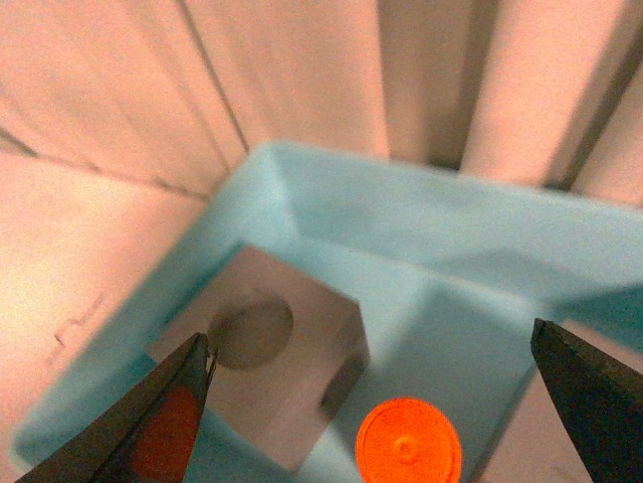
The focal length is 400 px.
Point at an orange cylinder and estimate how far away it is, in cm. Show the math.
Pixel: (410, 444)
Edge pixels: (356, 440), (458, 440)
Span in pixels = 458 − 356 = 102 px
Physical span ≈ 4.4 cm
Distance = focal length × physical span ÷ span in pixels = 400 × 4.4 ÷ 102 = 17.3 cm
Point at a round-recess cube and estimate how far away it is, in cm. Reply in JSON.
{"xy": [259, 352], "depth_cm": 21.3}
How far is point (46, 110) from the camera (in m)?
0.383
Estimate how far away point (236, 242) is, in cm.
28.7
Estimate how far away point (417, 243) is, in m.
0.296
